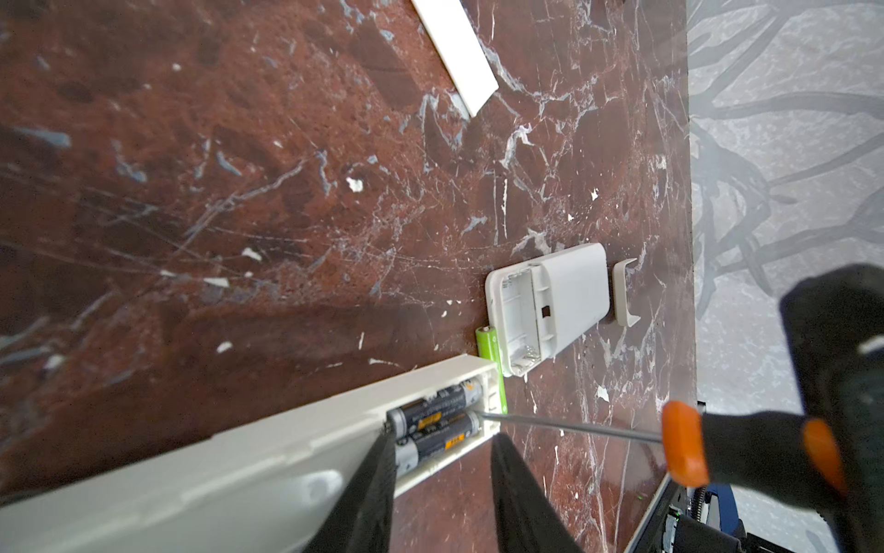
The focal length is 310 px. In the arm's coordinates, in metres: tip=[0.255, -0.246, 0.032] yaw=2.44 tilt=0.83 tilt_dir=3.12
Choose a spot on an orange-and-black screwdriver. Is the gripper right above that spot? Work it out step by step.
Orange-and-black screwdriver: at (684, 450)
Spot straight below the gripper: (414, 440)
Gap right in the image ≈ 0.033 m
Gap up in the image ≈ 0.010 m, ignoring height (the point only appears below the landing spot because of the viewpoint)
Image right, in the arm's axes = (cos(yaw), sin(yaw)) = (cos(2.44), sin(2.44)) = (-0.764, 0.645)
Image up, in the arm's axes = (-sin(yaw), cos(yaw)) = (-0.645, -0.764)
Move = gap right × image right + gap up × image up = 0.033 × (-0.764, 0.645) + 0.010 × (-0.645, -0.764) = (-0.032, 0.014) m
Target = tip + move = (0.255, -0.246) + (-0.032, 0.014) = (0.223, -0.232) m
Distance to move = √((-0.032)² + 0.014²) = 0.035 m
Lined up (within 0.02 m)? 0.035 ≥ 0.02, so no
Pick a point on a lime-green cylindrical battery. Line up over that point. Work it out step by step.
Lime-green cylindrical battery: at (488, 342)
Spot straight below the gripper: (414, 440)
Gap right in the image ≈ 0.057 m
Gap up in the image ≈ 0.021 m
Image right, in the arm's axes = (cos(yaw), sin(yaw)) = (cos(2.44), sin(2.44)) = (-0.764, 0.645)
Image up, in the arm's axes = (-sin(yaw), cos(yaw)) = (-0.645, -0.764)
Move = gap right × image right + gap up × image up = 0.057 × (-0.764, 0.645) + 0.021 × (-0.645, -0.764) = (-0.057, 0.021) m
Target = tip + move = (0.255, -0.246) + (-0.057, 0.021) = (0.198, -0.225) m
Distance to move = √((-0.057)² + 0.021²) = 0.061 m
Lined up before moving (within 0.02 m)? 0.061 ≥ 0.02, so no
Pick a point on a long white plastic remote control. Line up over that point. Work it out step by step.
Long white plastic remote control: at (239, 469)
Spot straight below the gripper: (414, 440)
Gap right in the image ≈ -0.048 m
Gap up in the image ≈ 0.006 m, ignoring height (the point only appears below the landing spot because of the viewpoint)
Image right, in the arm's axes = (cos(yaw), sin(yaw)) = (cos(2.44), sin(2.44)) = (-0.764, 0.645)
Image up, in the arm's axes = (-sin(yaw), cos(yaw)) = (-0.645, -0.764)
Move = gap right × image right + gap up × image up = -0.048 × (-0.764, 0.645) + 0.006 × (-0.645, -0.764) = (0.033, -0.036) m
Target = tip + move = (0.255, -0.246) + (0.033, -0.036) = (0.288, -0.282) m
Distance to move = √(0.033² + (-0.036)²) = 0.049 m
Lined up before moving (within 0.02 m)? 0.049 ≥ 0.02, so no
